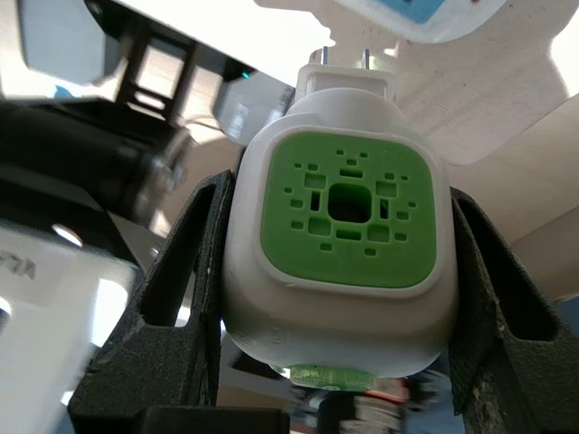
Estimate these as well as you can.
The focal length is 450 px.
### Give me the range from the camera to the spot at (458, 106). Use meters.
0.223

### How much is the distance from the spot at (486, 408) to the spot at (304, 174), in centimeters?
6.1

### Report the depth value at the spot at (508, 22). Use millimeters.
184

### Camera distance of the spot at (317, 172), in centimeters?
10.5

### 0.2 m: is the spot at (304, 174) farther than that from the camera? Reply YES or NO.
NO.

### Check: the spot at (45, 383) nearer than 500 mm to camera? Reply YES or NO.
YES.

